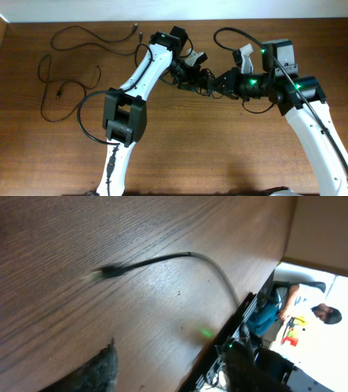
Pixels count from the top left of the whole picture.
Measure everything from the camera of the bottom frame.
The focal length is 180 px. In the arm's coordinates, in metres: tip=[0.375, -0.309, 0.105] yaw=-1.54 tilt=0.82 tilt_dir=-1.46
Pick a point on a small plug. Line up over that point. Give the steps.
Small plug: at (111, 269)
Where the gripper would land: (85, 296)
Offset right in the image ≈ 0.030 m
Offset up in the image ≈ 0.021 m
Image right, in the arm's axes = (cos(yaw), sin(yaw)) = (cos(-1.54), sin(-1.54)) = (0.031, -1.000)
Image up, in the arm's axes = (-sin(yaw), cos(yaw)) = (1.000, 0.031)
Move = offset right × image right + offset up × image up = 0.030 × (0.031, -1.000) + 0.021 × (1.000, 0.031) = (0.022, -0.029) m
New position = tip + move = (0.375, -0.309) + (0.022, -0.029) = (0.397, -0.338) m
Distance to move = √(0.022² + (-0.029)²) = 0.036 m
Lined up already (within 0.02 m)? 0.036 ≥ 0.02, so no
